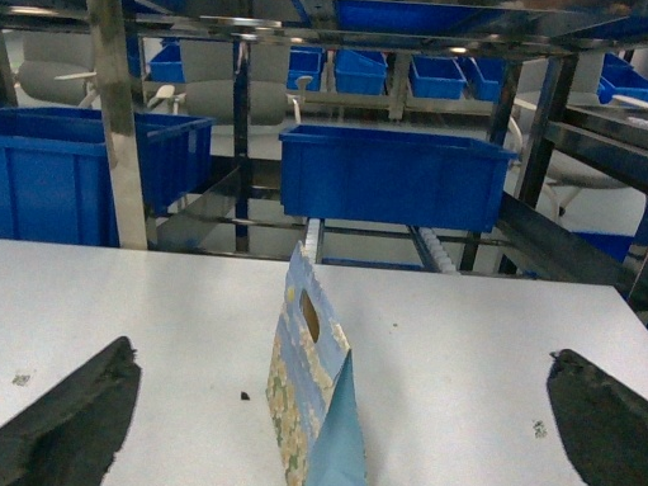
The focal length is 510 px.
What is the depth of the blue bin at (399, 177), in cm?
101.3
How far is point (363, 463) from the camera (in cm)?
34.6
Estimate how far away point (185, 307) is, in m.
0.569
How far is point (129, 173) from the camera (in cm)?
61.4
